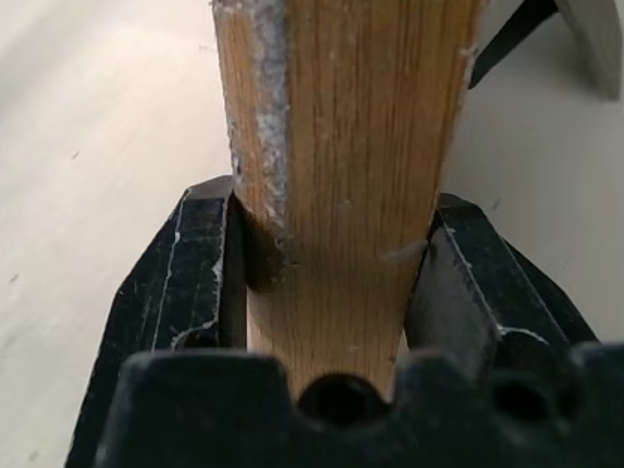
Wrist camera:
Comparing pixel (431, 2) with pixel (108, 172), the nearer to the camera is pixel (431, 2).
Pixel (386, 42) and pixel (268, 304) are 5.0 cm apart.
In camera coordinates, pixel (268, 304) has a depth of 9.6 cm.
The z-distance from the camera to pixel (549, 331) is 6.7 cm.
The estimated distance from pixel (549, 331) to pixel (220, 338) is 3.6 cm.
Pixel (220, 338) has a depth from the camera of 6.3 cm.
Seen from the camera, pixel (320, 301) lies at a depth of 9.1 cm.
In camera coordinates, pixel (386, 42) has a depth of 6.1 cm.
